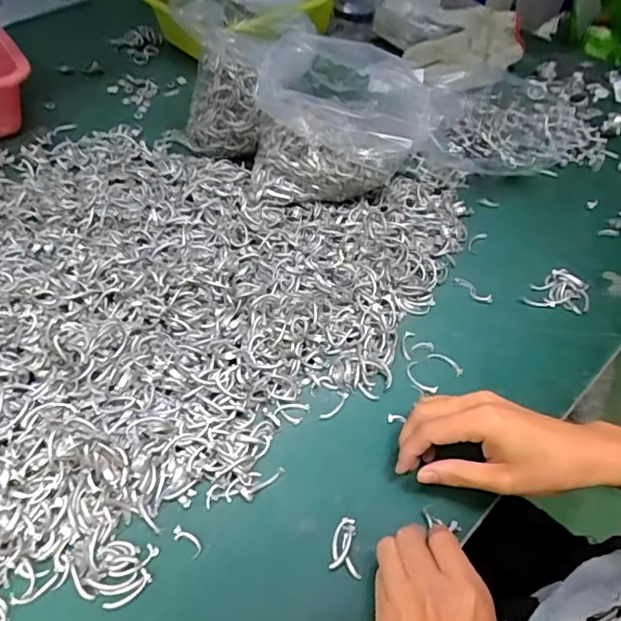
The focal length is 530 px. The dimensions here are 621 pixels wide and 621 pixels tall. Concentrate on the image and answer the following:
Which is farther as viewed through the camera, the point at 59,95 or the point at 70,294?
the point at 59,95

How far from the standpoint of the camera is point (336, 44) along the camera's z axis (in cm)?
49.1

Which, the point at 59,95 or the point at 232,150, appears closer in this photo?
the point at 232,150

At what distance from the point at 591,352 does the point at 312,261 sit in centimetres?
26.4

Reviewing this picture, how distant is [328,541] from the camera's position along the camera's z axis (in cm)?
35.5

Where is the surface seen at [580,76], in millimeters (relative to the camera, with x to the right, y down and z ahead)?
(406, -353, 805)

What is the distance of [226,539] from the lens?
1.160ft

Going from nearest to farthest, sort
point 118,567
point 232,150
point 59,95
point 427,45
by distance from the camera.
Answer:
point 118,567, point 232,150, point 59,95, point 427,45

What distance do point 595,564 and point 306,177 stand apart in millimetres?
418

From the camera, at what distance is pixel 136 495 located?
14.38 inches

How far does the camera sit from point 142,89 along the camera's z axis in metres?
0.70

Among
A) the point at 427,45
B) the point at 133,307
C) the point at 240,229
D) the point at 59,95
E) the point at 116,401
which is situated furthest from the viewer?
the point at 427,45

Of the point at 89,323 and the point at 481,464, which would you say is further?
the point at 89,323

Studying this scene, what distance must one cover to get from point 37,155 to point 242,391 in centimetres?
39.0

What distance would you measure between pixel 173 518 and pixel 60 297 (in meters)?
0.21

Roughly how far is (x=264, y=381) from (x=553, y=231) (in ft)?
1.17

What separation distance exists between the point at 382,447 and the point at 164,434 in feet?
0.53

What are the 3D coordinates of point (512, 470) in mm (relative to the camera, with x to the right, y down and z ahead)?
(128, 101, 337)

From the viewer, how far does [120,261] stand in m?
0.47

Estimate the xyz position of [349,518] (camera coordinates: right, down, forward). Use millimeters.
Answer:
(26, 142, 365)

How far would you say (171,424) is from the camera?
39.1 centimetres

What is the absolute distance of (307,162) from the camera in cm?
52.6

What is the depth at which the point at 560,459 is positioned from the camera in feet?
1.09
